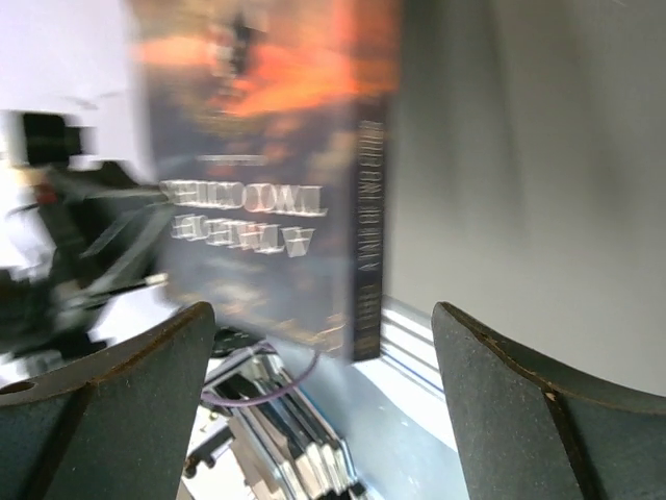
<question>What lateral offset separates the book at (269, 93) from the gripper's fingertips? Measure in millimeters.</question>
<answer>23 millimeters to the left</answer>
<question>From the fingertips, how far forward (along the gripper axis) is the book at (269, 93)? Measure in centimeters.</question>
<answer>about 8.0 centimeters</answer>
